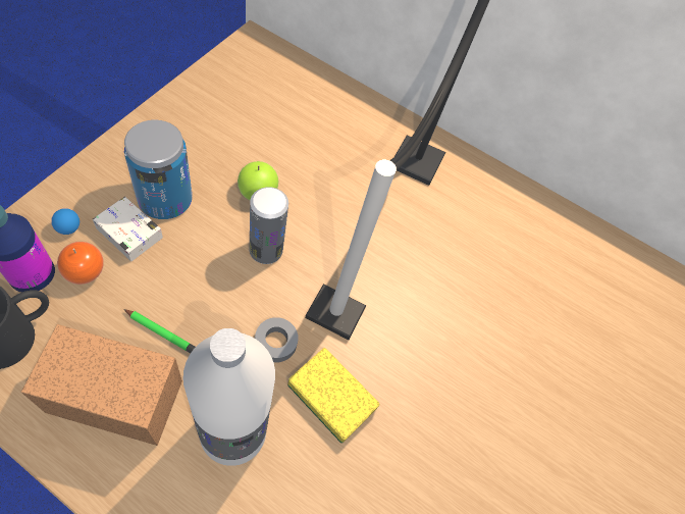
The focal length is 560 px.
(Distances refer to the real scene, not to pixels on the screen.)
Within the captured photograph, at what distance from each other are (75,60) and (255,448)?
1.866 m

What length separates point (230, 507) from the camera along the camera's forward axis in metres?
0.683

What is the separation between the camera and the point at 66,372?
64.0 centimetres

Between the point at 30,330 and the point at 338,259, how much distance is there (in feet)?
1.494

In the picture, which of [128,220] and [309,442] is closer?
[309,442]

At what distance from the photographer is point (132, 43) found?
2.095 metres

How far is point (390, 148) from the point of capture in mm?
1021

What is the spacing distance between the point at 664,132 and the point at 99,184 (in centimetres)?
86.5

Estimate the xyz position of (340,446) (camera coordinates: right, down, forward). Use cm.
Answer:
(-0.2, 25.1, 74.2)

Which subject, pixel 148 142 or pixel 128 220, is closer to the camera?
pixel 148 142

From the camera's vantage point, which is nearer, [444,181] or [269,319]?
[269,319]

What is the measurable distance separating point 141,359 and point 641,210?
81.7cm

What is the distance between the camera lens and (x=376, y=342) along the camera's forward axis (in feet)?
2.708

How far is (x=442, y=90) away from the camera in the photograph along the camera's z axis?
78.6 cm

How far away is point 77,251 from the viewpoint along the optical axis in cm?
76.0

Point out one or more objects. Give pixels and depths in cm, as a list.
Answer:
- ball [65, 221]: 80.4 cm
- bottle [14, 249]: 68.9 cm

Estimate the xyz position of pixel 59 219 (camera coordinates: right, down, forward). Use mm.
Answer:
(-419, -55, 802)

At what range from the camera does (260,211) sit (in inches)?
29.46
